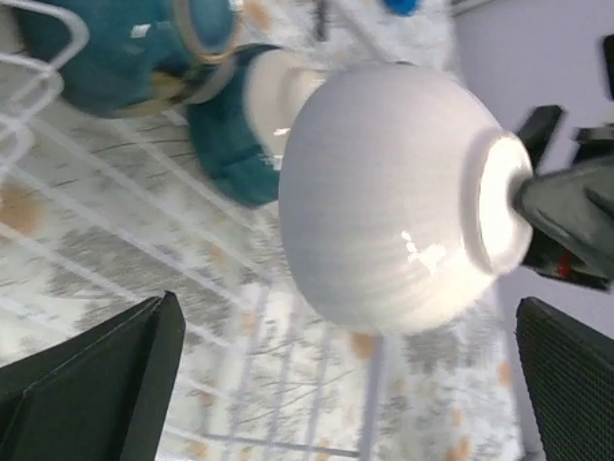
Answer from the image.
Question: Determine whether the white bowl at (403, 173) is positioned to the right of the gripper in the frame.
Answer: Yes

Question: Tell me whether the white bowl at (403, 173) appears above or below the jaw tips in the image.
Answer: Above

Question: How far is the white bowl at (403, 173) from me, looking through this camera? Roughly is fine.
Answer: 20 cm

